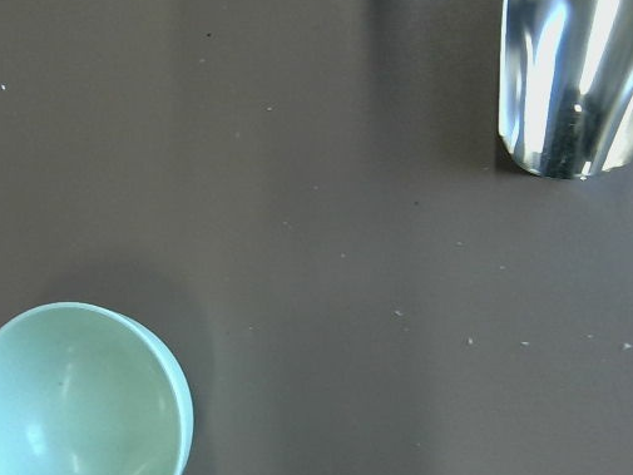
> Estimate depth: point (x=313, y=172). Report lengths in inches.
about 13.8 in
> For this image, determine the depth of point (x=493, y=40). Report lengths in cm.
about 33.5 cm
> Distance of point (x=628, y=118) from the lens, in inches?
about 11.7 in
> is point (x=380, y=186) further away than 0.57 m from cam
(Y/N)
N
